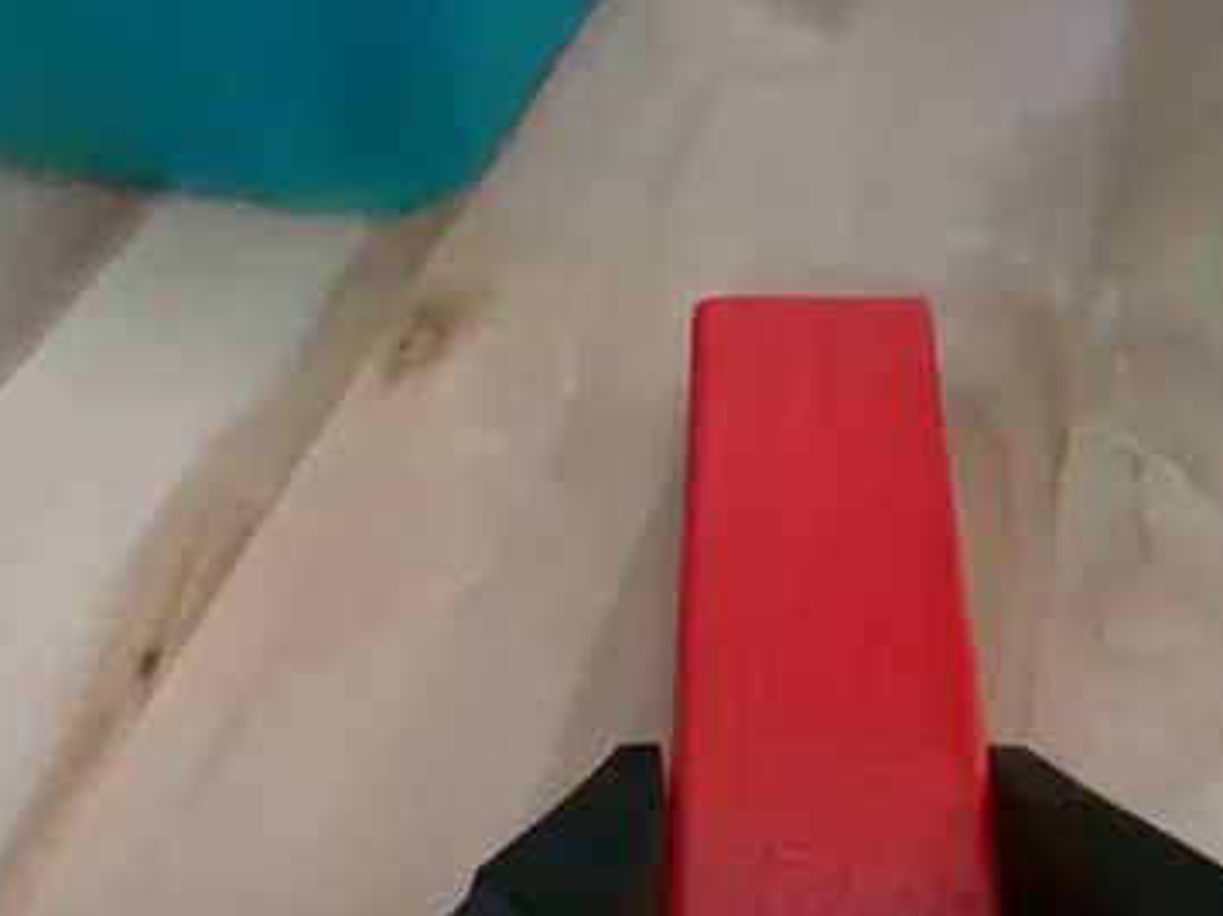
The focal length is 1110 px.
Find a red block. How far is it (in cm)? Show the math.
Location: (811, 504)
Endpoints: (677, 707), (981, 715)
Apparent size = sqrt((981 - 677)^2 + (715 - 707)^2) = 304 px
True size ≈ 2.7 cm
Distance = focal length * true size / apparent size = 1110 * 2.7 / 304 = 9.9 cm
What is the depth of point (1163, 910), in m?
0.073
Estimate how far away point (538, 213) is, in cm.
16.2
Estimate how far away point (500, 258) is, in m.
0.158
